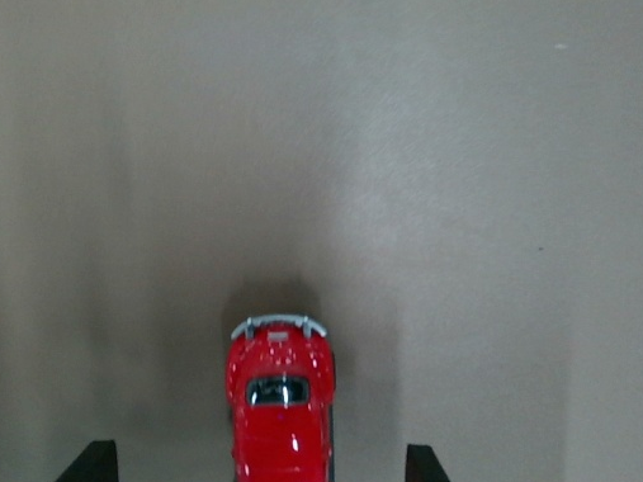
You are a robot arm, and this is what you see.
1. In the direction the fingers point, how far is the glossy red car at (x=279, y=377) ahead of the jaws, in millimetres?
24 mm
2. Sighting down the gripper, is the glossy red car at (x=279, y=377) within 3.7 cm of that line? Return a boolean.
True
